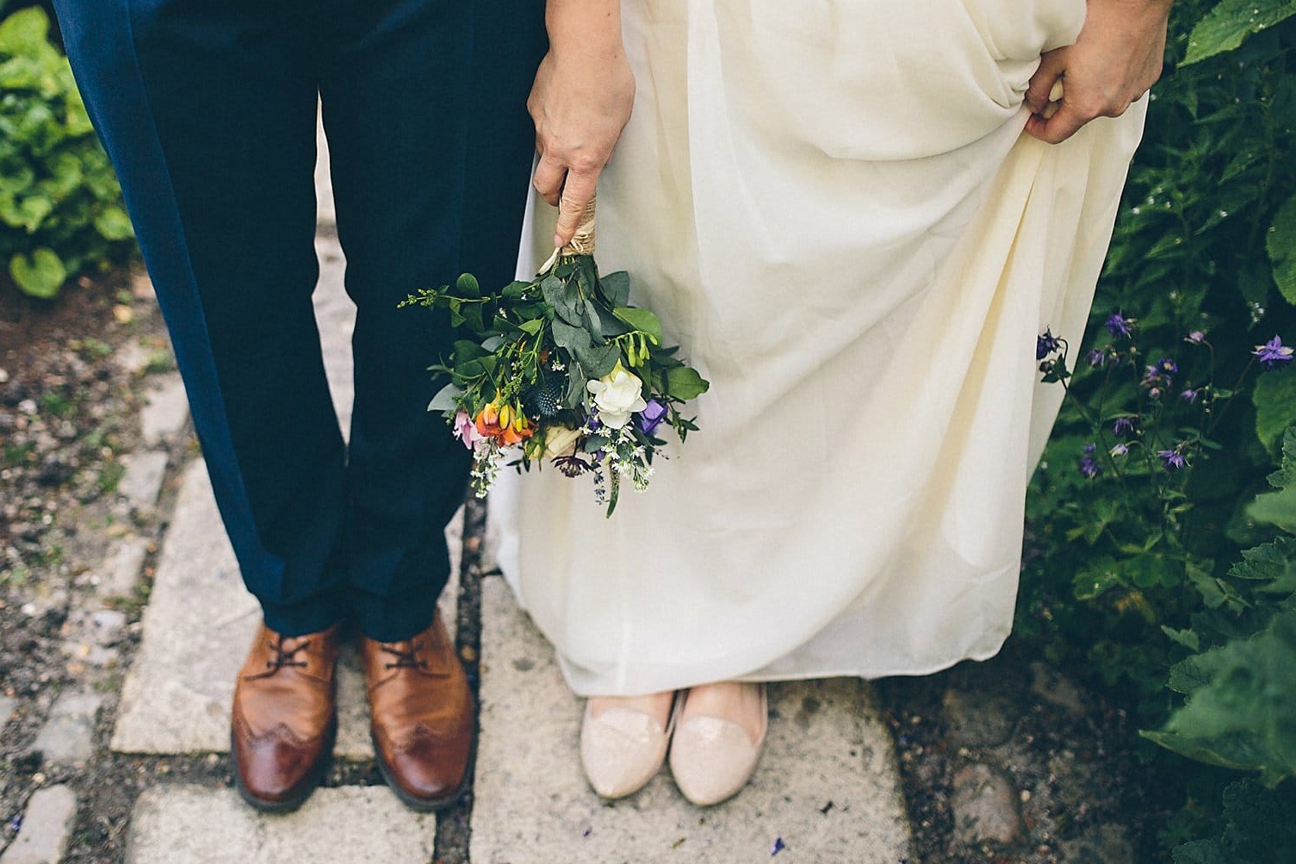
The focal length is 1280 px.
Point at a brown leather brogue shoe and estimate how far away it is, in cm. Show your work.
Pixel: (284, 717)
Edge pixels: (269, 810), (298, 636)
Apparent span = √((298 − 269)² + (810 − 636)²) = 176 px
Physical span ≈ 18.1 cm
Depth = focal length × physical span / apparent span = 1280 × 18.1 / 176 = 131.6 cm
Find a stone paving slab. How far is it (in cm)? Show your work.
Pixel: (656, 823)
Edge pixels: (480, 751), (908, 823)
Apparent span = √((908 − 480)² + (823 − 751)²) = 434 px
Physical span ≈ 44.6 cm
Depth = focal length × physical span / apparent span = 1280 × 44.6 / 434 = 131.5 cm
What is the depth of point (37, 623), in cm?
146.3
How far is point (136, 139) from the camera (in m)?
0.94
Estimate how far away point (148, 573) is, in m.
1.51
